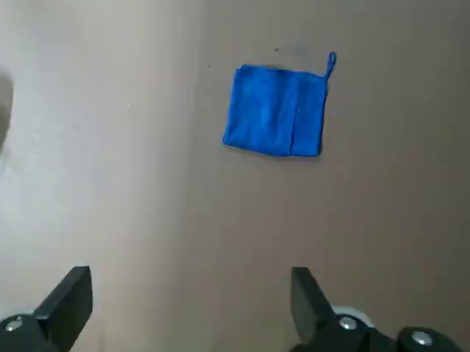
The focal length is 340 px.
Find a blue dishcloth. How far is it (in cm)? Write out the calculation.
Position in the image: (275, 111)
Opposite edges: (232, 92), (324, 107)
Size in pixels = √((324 - 232)² + (107 - 92)²) = 93 px
True size ≈ 16.7 cm
Distance from the camera = focal length · true size / size in pixels = 340 · 16.7 / 93 = 61.1 cm
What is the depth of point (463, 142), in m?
0.605
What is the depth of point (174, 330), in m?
0.652
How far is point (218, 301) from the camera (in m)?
0.645
